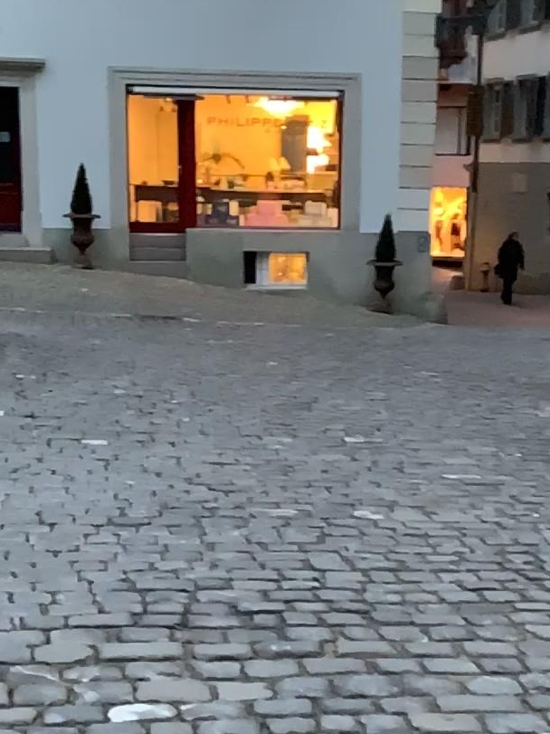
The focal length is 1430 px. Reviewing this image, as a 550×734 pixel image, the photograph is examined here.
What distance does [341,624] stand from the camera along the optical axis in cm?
411

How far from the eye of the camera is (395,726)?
3.37 metres

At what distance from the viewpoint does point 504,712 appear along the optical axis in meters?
3.48

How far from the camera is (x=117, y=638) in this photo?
3907 mm
